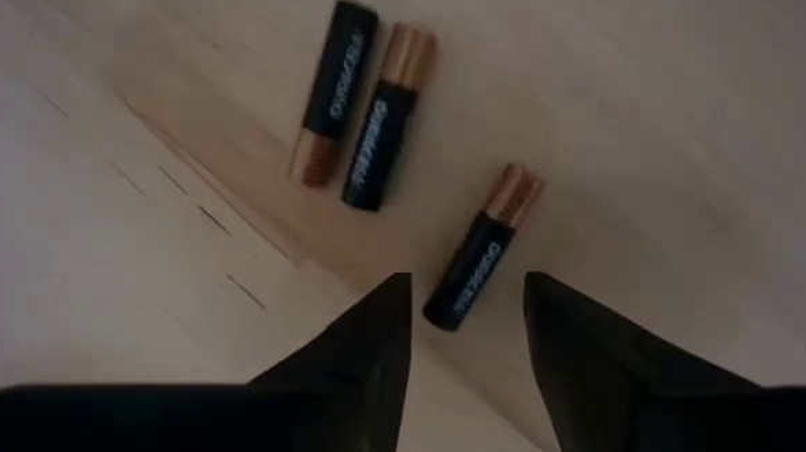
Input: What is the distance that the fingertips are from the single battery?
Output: 1.5 cm.
